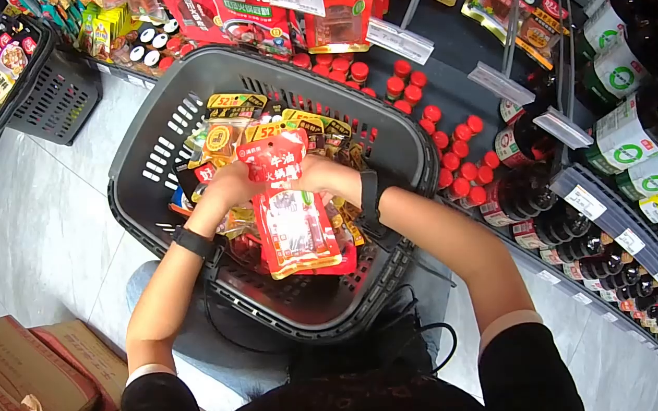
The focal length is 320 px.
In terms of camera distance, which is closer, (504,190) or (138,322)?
(138,322)

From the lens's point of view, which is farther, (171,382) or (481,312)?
(481,312)

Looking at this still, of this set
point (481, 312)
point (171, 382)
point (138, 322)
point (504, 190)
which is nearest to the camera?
point (171, 382)

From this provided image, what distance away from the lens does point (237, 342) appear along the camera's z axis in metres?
0.449

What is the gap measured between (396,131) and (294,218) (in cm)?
22.3

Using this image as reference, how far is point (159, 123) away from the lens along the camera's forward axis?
1.802 ft

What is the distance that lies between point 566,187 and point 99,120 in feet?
4.718

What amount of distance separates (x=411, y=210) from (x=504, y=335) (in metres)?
0.182

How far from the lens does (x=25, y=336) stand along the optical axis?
1.785 ft

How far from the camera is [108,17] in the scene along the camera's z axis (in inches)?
30.98

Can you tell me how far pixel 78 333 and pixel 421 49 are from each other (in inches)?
47.35

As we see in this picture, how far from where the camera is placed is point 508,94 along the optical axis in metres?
0.334

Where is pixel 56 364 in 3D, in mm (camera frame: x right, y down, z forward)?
(-715, 452, 554)

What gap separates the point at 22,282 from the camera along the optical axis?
35.44 inches

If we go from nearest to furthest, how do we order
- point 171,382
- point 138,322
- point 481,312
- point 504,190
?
point 171,382 < point 481,312 < point 138,322 < point 504,190

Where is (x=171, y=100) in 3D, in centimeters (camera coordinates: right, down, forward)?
(-29.7, -20.6, 54.3)

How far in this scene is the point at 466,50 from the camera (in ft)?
2.455

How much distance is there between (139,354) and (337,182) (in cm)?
33.2

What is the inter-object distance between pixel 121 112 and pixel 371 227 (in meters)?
1.071

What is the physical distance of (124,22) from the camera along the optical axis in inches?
31.93

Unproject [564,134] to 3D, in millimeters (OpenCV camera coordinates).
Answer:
(313, -88, 329)

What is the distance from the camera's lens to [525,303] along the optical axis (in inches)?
10.86
